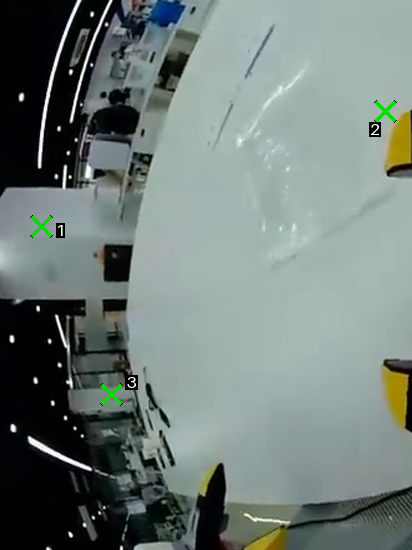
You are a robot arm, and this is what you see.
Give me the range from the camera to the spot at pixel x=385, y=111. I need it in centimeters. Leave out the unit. 15.4
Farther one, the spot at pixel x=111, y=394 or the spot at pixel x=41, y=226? spot at pixel x=111, y=394
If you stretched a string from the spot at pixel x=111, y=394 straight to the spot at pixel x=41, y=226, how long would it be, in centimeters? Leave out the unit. 466.9
